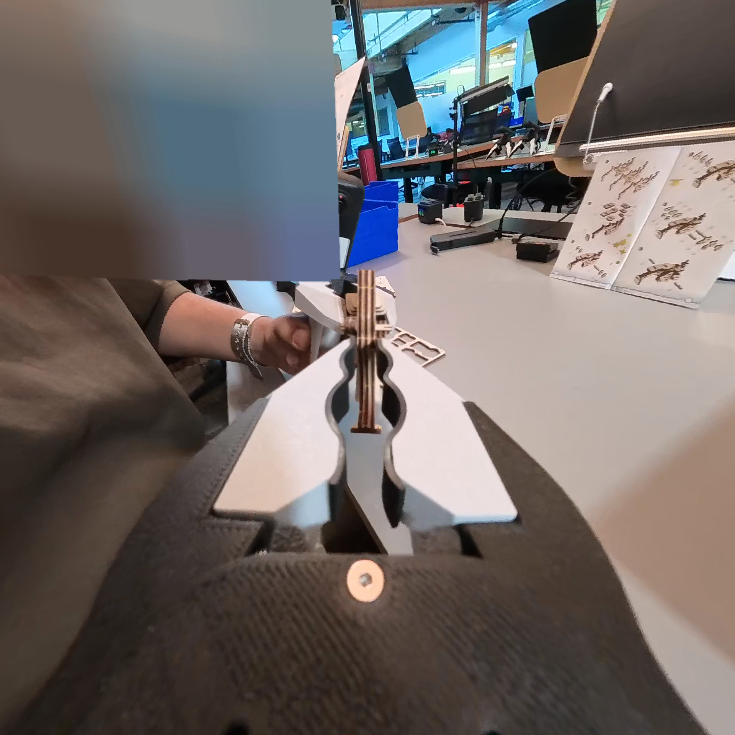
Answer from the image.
Question: camera to the surface at (x=720, y=513) distance pls
Give it in cm.
Answer: 18.2 cm.

Question: What depth does the camera see the surface at (x=402, y=258) at? Give it in cm.
Answer: 68.4 cm.

Question: Tell me the distance from the camera to the surface at (x=554, y=385). Give it in cm.
Answer: 29.0 cm.

Question: Which is farther away in this picture, the surface at (x=690, y=406) or the surface at (x=417, y=141)?
Answer: The surface at (x=417, y=141).

Question: distance camera the surface at (x=704, y=263)
Give it in cm.
Answer: 33.7 cm.

Question: Guess how far the surface at (x=536, y=475) is from the lens. Give it in cm.
Answer: 7.2 cm.

